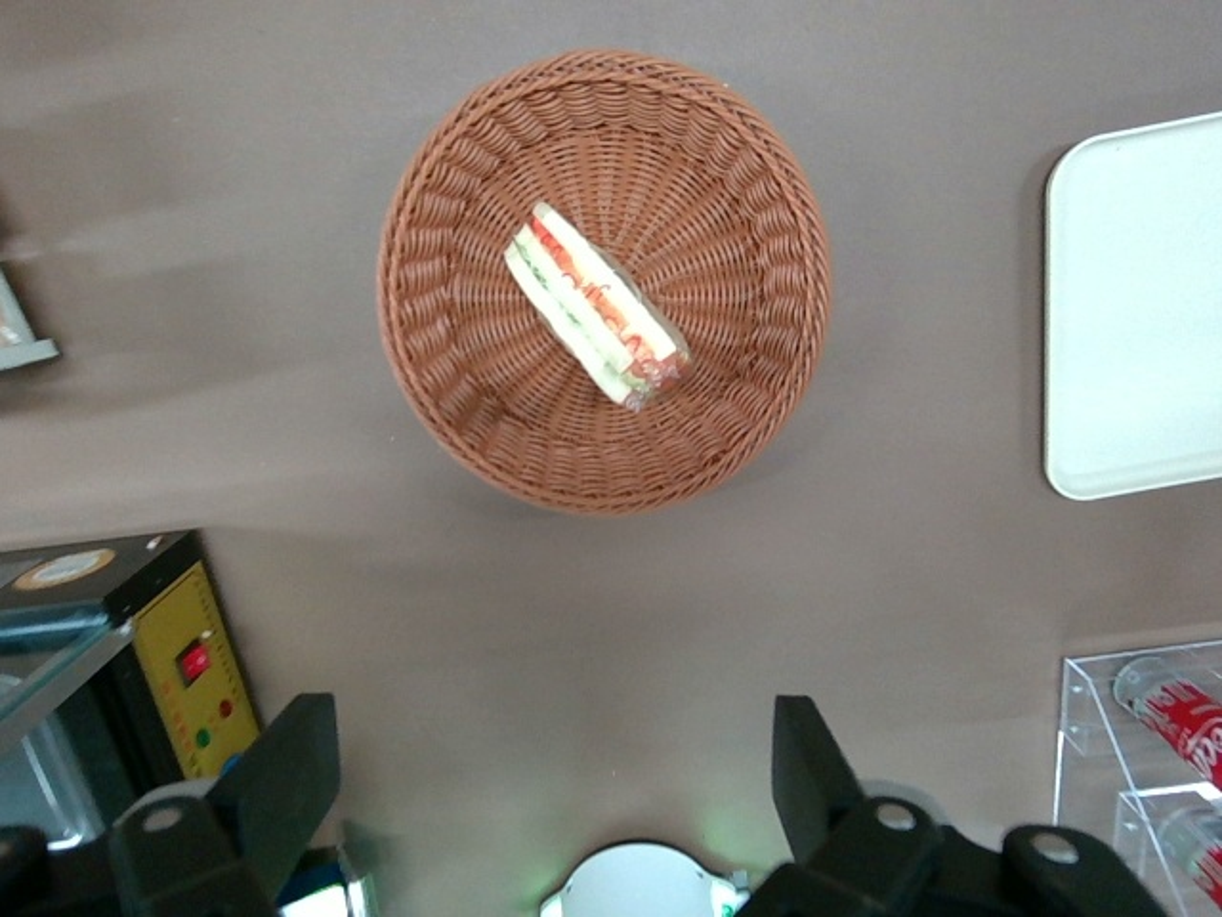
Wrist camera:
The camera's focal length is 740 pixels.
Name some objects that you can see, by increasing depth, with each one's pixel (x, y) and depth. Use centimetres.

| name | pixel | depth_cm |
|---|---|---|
| wrapped sandwich | [627, 348] | 42.2 |
| black and yellow machine | [123, 677] | 48.2 |
| brown wicker basket | [657, 163] | 48.9 |
| white tray | [20, 346] | 51.5 |
| white tray | [1135, 216] | 51.6 |
| red soda bottle | [1161, 698] | 58.5 |
| clear acrylic rack | [1117, 780] | 67.0 |

